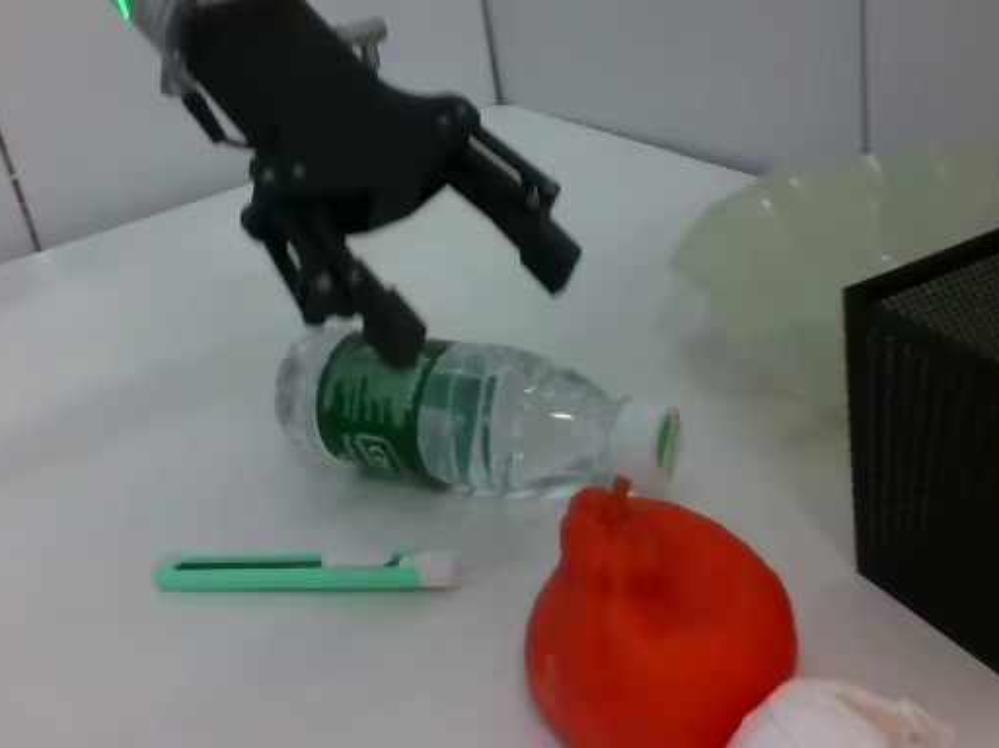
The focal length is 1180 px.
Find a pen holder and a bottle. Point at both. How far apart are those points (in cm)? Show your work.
Pen holder: at (943, 505), depth ~ 36.1 cm
Bottle: at (483, 417), depth ~ 47.0 cm
Difference in the image plane ~ 13.6 cm
Depth difference = 47.0 - 36.1 = 10.9 cm
Total distance = sqrt(difference in the image plane**2 + depth difference**2) = sqrt(13.6**2 + 10.9**2) = 17.4 cm
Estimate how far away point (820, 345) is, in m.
0.521
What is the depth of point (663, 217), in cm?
74.0
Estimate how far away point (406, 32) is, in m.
0.977
